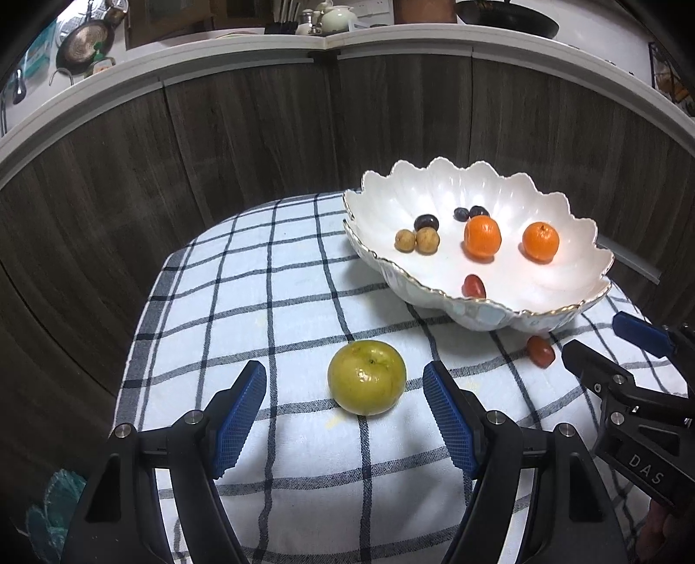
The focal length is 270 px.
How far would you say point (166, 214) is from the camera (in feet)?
1.309

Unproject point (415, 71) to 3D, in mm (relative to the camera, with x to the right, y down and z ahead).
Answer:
(159, -499, 422)

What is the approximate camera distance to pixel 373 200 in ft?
0.945

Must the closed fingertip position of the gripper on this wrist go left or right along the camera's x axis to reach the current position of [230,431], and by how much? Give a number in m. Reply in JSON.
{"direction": "left", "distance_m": 0.036}

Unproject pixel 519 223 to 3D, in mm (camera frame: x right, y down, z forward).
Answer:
(229, -94, 284)

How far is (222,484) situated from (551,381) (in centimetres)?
24.9

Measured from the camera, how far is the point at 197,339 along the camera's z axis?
0.707 ft

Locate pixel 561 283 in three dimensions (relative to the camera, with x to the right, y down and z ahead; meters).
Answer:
(0.224, -0.011, 0.207)

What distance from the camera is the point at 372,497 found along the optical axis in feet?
0.397

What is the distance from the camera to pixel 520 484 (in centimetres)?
10.7

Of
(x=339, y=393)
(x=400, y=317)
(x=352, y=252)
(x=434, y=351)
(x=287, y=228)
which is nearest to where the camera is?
(x=339, y=393)

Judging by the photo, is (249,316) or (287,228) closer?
(249,316)

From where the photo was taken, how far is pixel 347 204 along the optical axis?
0.796 ft

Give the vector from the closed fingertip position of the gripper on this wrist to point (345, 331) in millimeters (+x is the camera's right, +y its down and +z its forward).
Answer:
(2, -5, 84)

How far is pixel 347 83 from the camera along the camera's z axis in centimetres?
52.9

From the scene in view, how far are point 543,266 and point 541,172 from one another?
344mm

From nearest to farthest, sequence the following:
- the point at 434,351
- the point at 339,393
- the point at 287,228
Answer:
the point at 339,393
the point at 434,351
the point at 287,228

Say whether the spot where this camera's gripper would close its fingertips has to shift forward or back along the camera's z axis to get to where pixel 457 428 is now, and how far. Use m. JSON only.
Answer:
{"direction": "back", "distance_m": 0.056}

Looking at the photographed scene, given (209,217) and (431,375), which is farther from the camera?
(209,217)

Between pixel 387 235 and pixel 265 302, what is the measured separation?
14.7 centimetres

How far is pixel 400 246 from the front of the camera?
0.879ft

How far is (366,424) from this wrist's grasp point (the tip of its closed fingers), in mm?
58

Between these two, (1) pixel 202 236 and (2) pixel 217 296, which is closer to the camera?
(2) pixel 217 296

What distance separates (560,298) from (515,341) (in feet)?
0.226

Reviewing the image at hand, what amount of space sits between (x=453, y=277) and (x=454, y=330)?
6.0 cm

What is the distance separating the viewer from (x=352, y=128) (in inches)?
24.49

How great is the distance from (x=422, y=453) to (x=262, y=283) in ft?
0.698
